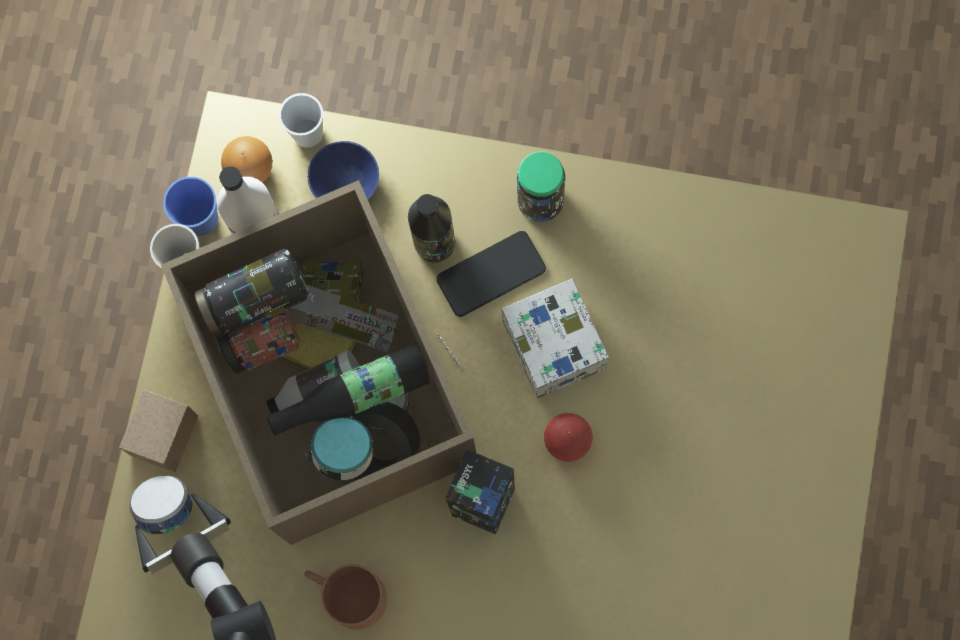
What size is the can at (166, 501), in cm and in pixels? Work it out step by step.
True span ≈ 8.3 cm
Edge pixels: (134, 518), (187, 491)
Span in the image = sqrt((187 - 134)^2 + (518 - 491)^2) = 59 px
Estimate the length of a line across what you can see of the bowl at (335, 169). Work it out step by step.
True span ≈ 10.7 cm
Edge pixels: (308, 168), (378, 171)
Span in the image = sqrt((378 - 308)^2 + (171 - 168)^2) = 70 px
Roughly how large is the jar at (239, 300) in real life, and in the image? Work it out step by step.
True span ≈ 14.9 cm
Edge pixels: (202, 317), (300, 272)
Span in the image = sqrt((300 - 202)^2 + (317 - 272)^2) = 108 px
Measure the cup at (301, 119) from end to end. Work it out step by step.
True span ≈ 7.9 cm
Edge pixels: (301, 93), (301, 145)
Span in the image = 145 - 93 = 52 px
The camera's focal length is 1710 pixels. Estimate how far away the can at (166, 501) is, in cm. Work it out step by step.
Depth = focal length * true span / span in the image = 1710 * 8.3 / 59 = 240.6 cm
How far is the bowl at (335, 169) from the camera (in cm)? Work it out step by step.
Depth = focal length * true span / span in the image = 1710 * 10.7 / 70 = 261.4 cm
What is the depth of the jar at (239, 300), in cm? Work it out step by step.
Depth = focal length * true span / span in the image = 1710 * 14.9 / 108 = 235.9 cm
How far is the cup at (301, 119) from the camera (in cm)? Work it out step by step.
Depth = focal length * true span / span in the image = 1710 * 7.9 / 52 = 259.8 cm
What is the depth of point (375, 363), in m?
2.420
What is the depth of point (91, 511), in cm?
317.5
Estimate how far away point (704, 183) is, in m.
2.619
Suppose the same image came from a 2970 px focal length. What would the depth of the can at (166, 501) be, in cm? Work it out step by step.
Depth = focal length * true span / span in the image = 2970 * 8.3 / 59 = 417.8 cm
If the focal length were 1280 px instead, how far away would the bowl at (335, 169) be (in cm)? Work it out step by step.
Depth = focal length * true span / span in the image = 1280 * 10.7 / 70 = 195.7 cm
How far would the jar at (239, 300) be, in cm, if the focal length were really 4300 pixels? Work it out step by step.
Depth = focal length * true span / span in the image = 4300 * 14.9 / 108 = 593.2 cm
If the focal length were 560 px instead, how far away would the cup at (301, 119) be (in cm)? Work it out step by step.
Depth = focal length * true span / span in the image = 560 * 7.9 / 52 = 85.1 cm
